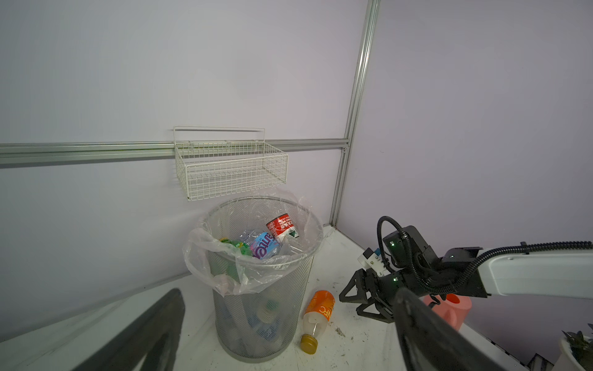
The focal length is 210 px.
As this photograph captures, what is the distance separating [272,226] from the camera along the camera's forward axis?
53.8cm

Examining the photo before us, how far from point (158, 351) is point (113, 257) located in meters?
0.654

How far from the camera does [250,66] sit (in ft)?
1.959

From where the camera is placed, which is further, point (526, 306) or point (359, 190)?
point (359, 190)

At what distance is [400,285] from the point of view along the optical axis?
423 mm

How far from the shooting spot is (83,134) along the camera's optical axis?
44.9 cm

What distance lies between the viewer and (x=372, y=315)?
0.494 metres

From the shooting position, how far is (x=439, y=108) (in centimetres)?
66.2

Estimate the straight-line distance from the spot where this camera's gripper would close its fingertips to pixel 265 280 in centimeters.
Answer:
25.8

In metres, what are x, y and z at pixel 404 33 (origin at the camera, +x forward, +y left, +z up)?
(0.715, -0.389, 0.478)

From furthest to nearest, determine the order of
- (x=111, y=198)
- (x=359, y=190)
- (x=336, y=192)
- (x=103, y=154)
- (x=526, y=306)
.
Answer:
(x=336, y=192) > (x=359, y=190) > (x=526, y=306) > (x=111, y=198) > (x=103, y=154)

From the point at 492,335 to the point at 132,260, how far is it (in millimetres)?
1080

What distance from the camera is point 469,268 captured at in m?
0.335

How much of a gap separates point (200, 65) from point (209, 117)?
12.0 centimetres

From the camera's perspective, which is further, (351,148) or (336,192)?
(336,192)

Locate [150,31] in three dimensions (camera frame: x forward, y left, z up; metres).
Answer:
(0.453, 0.305, 0.307)

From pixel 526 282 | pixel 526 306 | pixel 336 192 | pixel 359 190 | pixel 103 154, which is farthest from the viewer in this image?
pixel 336 192

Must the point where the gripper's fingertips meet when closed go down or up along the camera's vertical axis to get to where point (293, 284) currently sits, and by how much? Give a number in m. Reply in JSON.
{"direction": "down", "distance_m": 0.129}

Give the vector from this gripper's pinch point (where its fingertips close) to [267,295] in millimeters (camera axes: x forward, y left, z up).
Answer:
(281, 43, -139)

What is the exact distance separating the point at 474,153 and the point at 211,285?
29.85 inches

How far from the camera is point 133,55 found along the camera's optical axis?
0.451m

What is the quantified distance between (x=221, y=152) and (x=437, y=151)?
0.690 m

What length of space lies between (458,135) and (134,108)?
88.4 cm

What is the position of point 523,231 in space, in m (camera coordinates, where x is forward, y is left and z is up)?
(0.548, -0.613, -0.120)

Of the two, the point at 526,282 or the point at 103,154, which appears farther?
the point at 103,154

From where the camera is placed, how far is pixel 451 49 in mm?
617

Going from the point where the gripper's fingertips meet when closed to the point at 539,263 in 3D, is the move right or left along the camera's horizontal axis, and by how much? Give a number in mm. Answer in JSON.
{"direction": "right", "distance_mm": 342}
